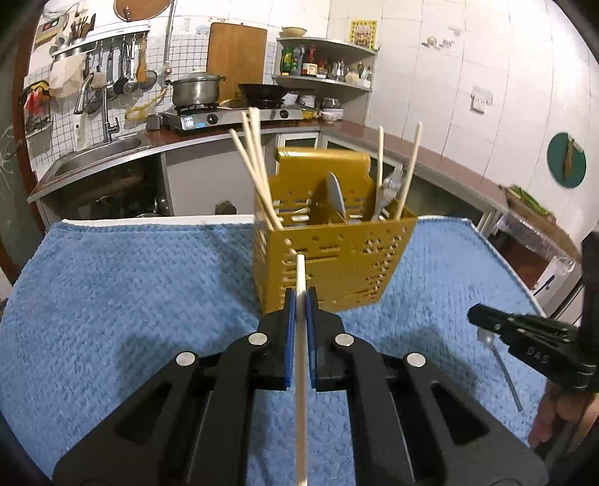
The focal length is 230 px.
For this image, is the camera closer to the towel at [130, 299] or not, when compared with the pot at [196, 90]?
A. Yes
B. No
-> A
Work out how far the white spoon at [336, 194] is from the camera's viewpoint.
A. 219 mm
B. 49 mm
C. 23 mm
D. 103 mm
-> A
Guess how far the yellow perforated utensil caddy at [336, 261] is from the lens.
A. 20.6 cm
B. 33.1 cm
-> A
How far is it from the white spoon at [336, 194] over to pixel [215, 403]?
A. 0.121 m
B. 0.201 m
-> B
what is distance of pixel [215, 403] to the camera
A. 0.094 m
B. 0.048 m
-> B
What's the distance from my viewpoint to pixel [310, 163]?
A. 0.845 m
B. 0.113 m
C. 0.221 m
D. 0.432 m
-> C
